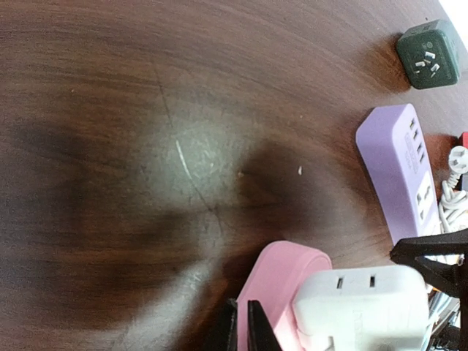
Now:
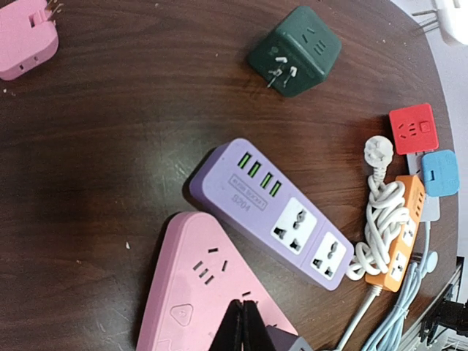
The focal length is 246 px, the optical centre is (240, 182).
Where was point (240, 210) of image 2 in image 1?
[407, 167]
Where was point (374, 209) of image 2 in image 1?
[443, 210]
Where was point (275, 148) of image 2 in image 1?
hidden
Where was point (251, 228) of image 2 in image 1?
[409, 186]
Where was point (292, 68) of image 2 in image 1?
[435, 64]
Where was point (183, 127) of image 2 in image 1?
[357, 76]
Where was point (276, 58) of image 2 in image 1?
[426, 52]
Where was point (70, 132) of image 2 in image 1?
[263, 25]
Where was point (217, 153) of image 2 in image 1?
[392, 110]
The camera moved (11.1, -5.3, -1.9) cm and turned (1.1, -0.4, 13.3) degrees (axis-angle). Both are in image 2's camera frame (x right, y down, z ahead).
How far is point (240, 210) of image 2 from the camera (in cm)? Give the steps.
Same point in image 1: (407, 167)
Lens distortion: too large to triangulate
Depth: about 16.2 cm
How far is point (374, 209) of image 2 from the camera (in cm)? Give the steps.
Same point in image 1: (443, 210)
Lens distortion: too large to triangulate
Depth: about 26.2 cm
